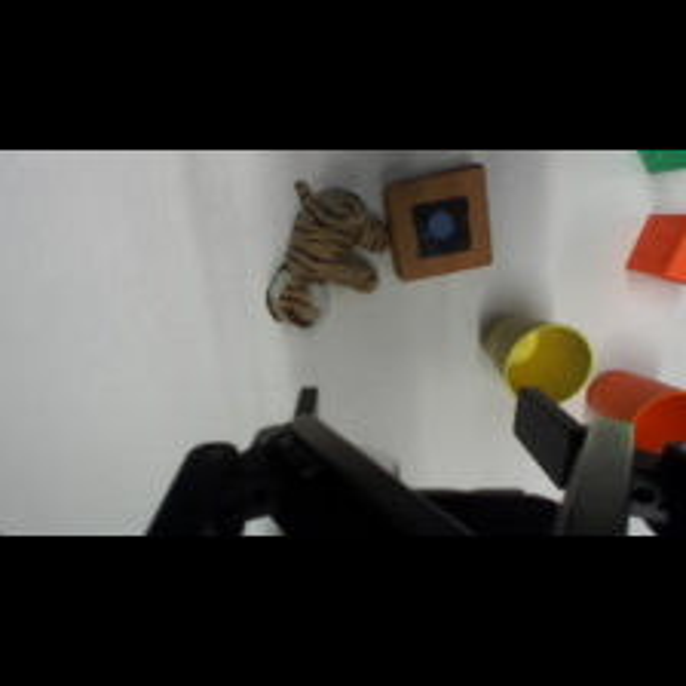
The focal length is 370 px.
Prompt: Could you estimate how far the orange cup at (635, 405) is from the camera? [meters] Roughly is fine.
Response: About 0.36 m

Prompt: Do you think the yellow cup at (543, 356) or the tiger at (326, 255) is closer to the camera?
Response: The tiger

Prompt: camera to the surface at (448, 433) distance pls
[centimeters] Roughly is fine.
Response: About 44 cm

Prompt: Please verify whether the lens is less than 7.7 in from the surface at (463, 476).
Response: No

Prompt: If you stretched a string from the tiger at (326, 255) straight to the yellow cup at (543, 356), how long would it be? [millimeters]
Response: About 252 mm

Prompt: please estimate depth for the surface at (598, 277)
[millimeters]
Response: About 390 mm

